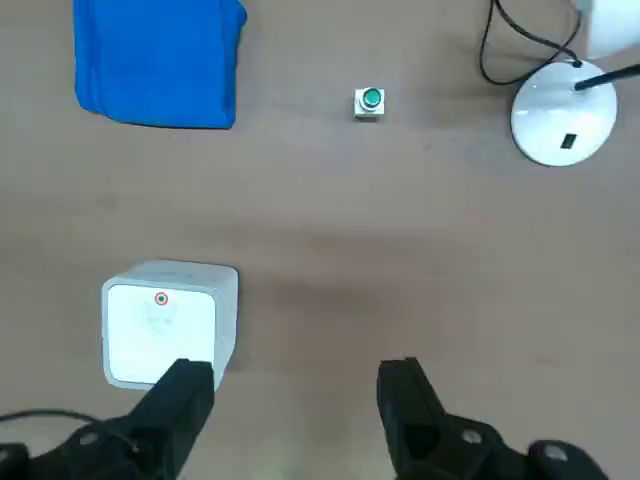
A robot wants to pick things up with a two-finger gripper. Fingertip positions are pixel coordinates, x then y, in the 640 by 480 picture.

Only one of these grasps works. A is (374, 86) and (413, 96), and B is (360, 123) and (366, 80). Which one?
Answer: B

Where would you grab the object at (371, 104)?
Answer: [[346, 99], [386, 106]]

